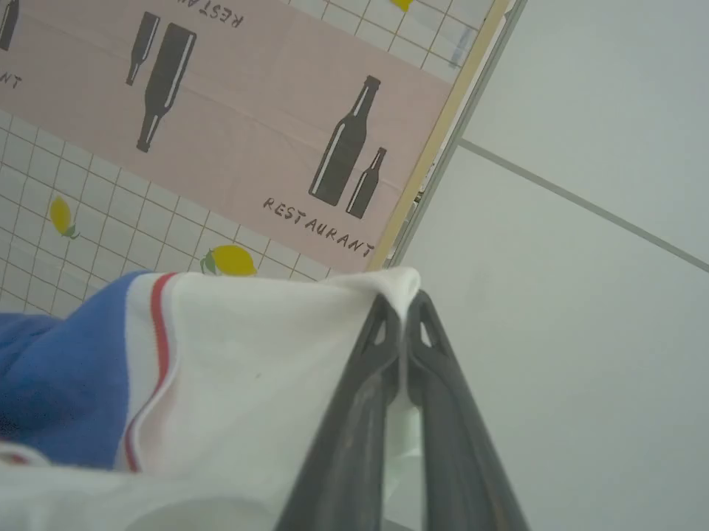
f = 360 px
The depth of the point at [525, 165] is 26.2 inches.
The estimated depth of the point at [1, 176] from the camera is 23.8 inches.
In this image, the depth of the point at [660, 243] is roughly 25.9 inches.
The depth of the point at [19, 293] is 25.2 inches.
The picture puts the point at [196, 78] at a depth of 21.0 inches.
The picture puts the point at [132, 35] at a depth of 21.0 inches.
